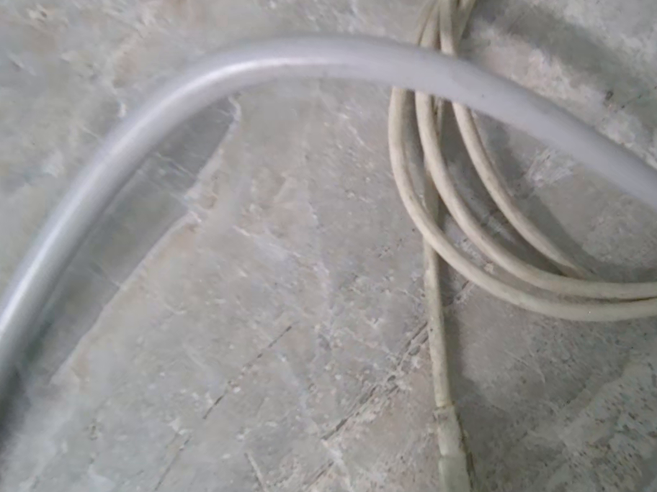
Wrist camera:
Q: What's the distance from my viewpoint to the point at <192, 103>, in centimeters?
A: 12.7 centimeters.
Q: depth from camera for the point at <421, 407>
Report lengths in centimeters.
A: 11.8 centimeters.
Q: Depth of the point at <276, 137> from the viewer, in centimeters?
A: 13.1 centimeters.
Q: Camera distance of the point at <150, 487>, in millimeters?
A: 125 millimeters.
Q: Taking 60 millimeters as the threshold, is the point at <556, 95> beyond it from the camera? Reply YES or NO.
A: YES.
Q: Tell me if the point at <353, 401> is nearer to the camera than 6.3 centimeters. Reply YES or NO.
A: NO.
